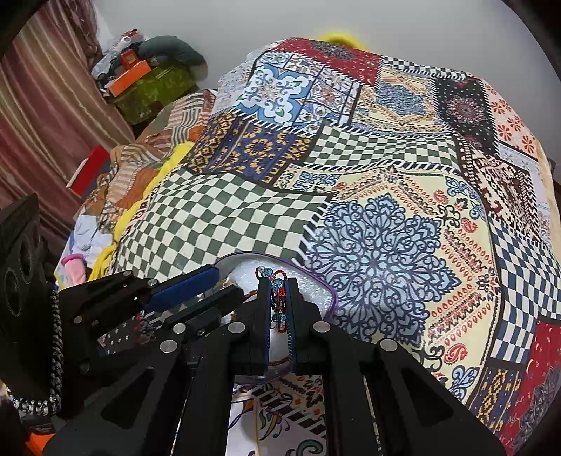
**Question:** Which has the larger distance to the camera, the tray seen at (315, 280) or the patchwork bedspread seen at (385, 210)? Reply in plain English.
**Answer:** It would be the patchwork bedspread.

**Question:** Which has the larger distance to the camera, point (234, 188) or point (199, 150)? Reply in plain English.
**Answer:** It would be point (199, 150).

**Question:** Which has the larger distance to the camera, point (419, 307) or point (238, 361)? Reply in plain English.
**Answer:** It would be point (419, 307).

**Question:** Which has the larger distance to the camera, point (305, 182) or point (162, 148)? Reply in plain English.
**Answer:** It would be point (162, 148).

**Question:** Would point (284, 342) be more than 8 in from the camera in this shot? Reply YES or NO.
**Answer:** NO

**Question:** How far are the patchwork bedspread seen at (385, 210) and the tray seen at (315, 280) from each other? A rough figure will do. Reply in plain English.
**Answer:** 4 in or so.

